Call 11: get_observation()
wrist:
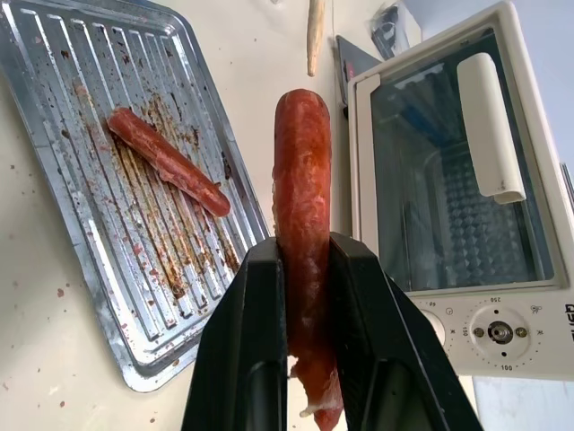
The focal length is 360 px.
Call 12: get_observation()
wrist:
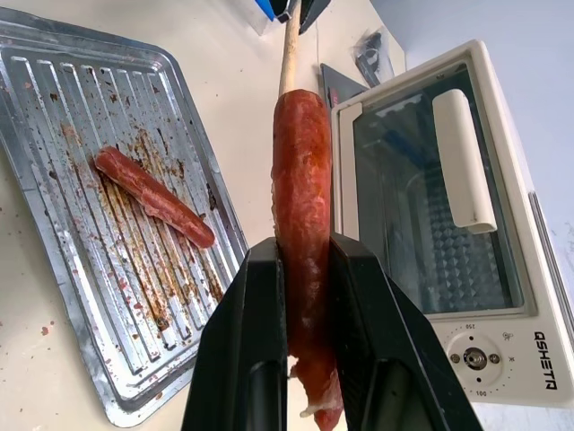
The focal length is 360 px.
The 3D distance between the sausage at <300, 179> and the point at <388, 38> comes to 33 inches.
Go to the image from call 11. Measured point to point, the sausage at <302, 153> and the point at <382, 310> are 2 inches apart.
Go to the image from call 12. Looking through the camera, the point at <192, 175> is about 10 inches away.
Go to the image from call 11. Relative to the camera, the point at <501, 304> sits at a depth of 10 inches.
